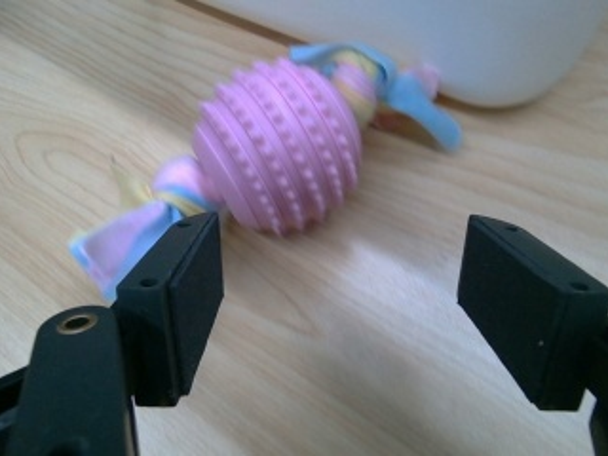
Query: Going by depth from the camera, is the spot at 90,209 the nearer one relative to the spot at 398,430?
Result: no
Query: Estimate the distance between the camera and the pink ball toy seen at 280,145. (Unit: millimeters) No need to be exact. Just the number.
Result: 120
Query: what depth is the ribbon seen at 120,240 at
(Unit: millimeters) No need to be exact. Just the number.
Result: 114
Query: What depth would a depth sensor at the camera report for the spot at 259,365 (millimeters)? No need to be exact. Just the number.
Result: 138
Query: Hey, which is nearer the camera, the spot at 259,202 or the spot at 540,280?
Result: spot at 540,280
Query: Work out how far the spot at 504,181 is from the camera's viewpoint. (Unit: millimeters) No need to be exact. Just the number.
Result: 164
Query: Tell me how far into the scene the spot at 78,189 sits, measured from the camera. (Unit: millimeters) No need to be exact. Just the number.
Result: 180
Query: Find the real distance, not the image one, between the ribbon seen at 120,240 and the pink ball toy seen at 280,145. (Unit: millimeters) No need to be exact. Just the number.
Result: 52
